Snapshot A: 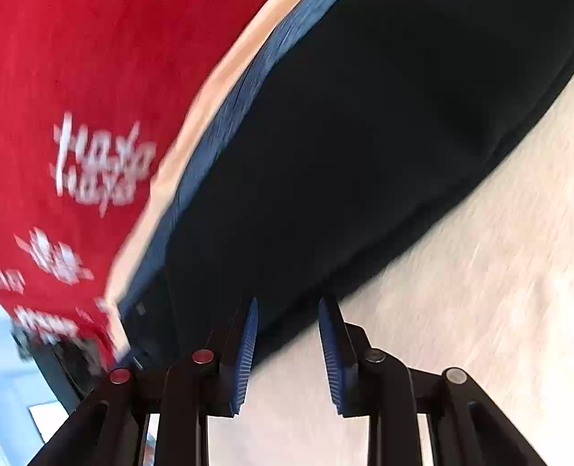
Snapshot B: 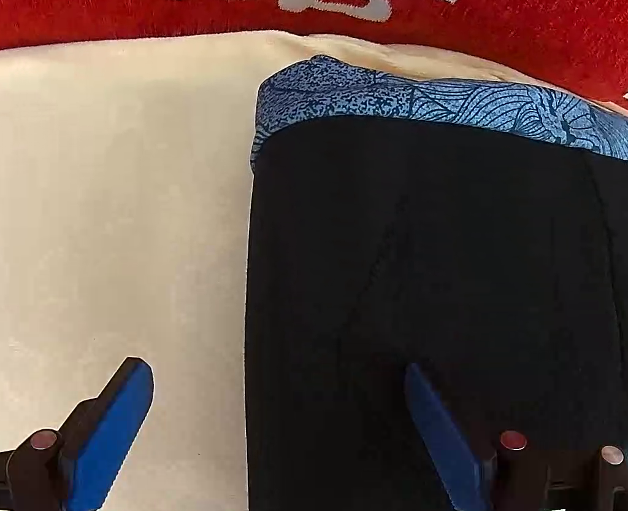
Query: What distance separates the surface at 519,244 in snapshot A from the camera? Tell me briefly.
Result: 10.6 cm, roughly.
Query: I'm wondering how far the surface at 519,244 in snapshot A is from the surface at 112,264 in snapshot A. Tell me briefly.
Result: Somewhere around 68.2 cm.
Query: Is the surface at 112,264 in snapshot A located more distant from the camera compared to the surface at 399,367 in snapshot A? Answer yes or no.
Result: Yes.
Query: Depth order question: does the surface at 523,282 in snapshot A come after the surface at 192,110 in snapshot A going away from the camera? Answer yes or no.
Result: No.
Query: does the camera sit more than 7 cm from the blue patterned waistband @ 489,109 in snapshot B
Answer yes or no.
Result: Yes.
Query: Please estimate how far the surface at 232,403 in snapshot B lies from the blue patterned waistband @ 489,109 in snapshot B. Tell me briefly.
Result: 16.9 cm
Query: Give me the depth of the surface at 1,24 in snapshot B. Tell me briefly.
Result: That's 14.8 cm.
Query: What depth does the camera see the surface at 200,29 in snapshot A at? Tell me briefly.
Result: It's 18.6 cm away.
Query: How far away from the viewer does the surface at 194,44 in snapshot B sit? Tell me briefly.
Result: I'd estimate 19.5 cm.
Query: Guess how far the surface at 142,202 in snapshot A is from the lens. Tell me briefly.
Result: The surface at 142,202 in snapshot A sits about 39.1 cm away.
